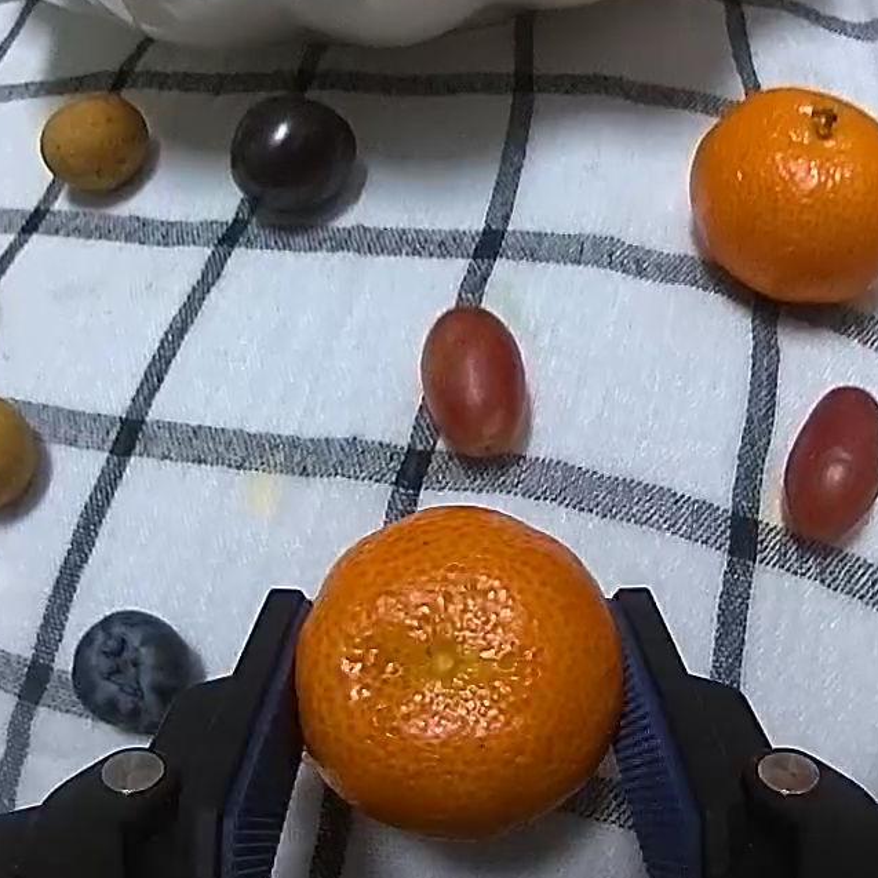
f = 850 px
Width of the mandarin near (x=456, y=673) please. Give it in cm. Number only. 3.9
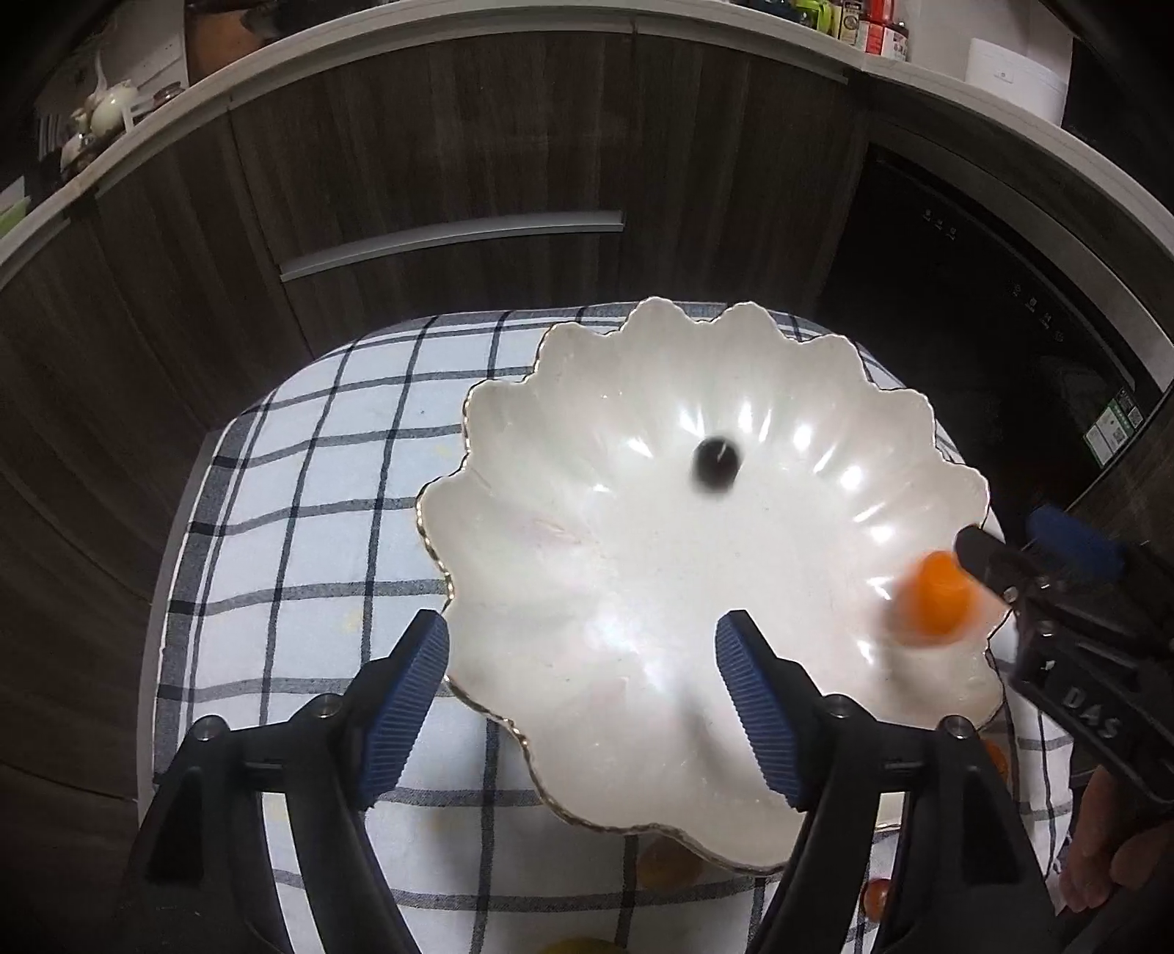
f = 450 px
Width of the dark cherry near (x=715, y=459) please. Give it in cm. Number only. 2.8
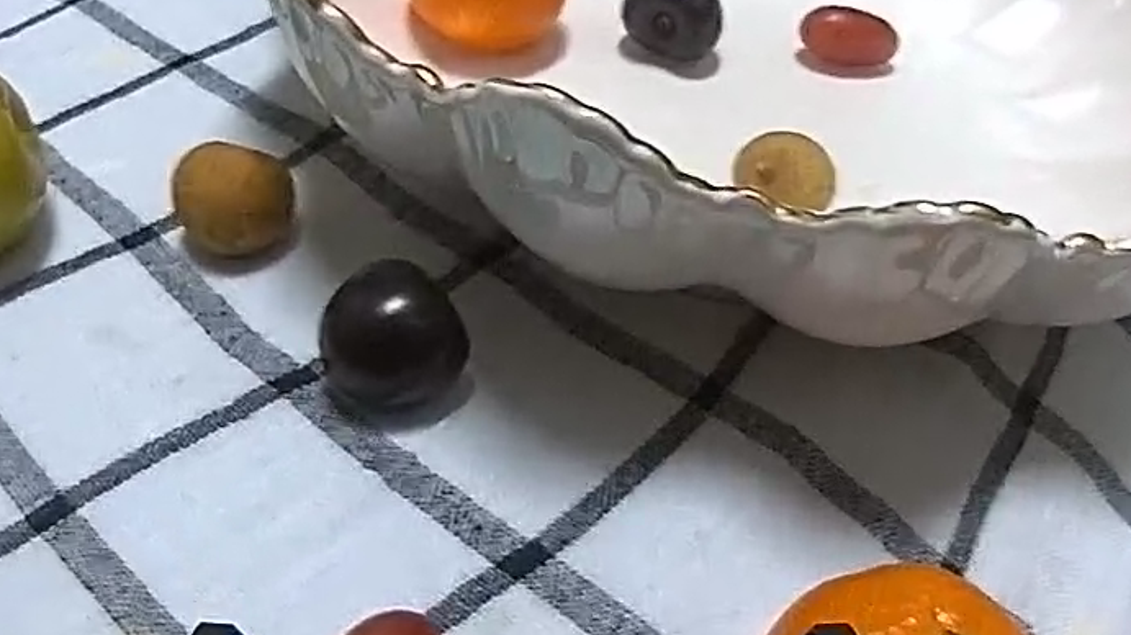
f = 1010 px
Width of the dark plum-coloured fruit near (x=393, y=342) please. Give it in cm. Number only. 2.7
